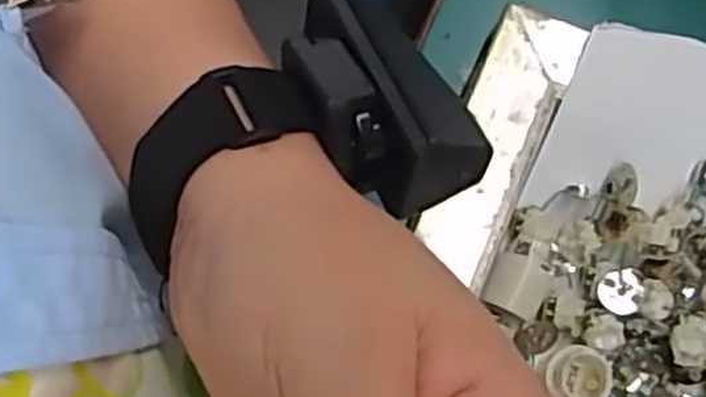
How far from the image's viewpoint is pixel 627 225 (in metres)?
0.287

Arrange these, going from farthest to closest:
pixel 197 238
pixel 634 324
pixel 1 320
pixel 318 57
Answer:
pixel 634 324
pixel 318 57
pixel 197 238
pixel 1 320

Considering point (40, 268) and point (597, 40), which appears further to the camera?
point (597, 40)

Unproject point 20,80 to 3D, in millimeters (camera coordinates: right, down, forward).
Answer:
(-77, -27, 189)

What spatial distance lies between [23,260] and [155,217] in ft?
0.172

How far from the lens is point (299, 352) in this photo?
168 mm

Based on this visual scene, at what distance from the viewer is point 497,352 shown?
0.581ft

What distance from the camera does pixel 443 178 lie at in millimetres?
229

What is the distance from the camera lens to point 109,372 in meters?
0.195

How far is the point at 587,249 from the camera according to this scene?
0.948 ft

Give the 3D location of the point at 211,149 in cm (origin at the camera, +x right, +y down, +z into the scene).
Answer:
(-3.6, -1.3, 20.9)

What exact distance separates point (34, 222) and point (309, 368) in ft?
0.216

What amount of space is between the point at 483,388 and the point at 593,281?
0.443 feet

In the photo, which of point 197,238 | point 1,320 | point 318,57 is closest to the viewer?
point 1,320

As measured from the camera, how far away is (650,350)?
11.29 inches

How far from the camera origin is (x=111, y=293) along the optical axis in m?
0.198

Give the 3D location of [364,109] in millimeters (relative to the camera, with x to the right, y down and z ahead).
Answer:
(3, -23, 217)

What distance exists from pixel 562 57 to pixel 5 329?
0.713 feet

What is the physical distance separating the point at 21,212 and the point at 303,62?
84mm

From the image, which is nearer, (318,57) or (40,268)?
(40,268)

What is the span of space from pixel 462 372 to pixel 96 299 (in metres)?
0.085

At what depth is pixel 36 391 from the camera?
0.558 feet
